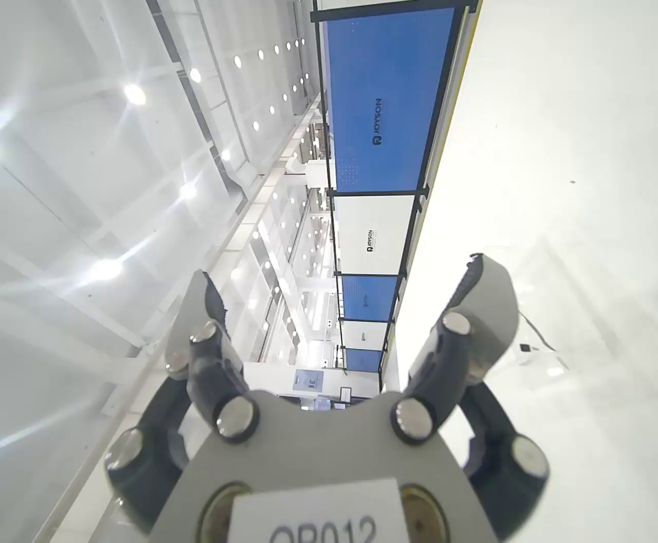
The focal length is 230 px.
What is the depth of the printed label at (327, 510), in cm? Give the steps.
True span: about 3.3 cm
Edges: (231, 510), (403, 510)
Span in pixels = 403 - 231 = 172 px
Depth = focal length * true span / span in pixels = 230 * 3.3 / 172 = 4.4 cm
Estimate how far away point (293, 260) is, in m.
6.566
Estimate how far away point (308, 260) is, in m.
6.728
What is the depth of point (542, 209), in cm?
19.6
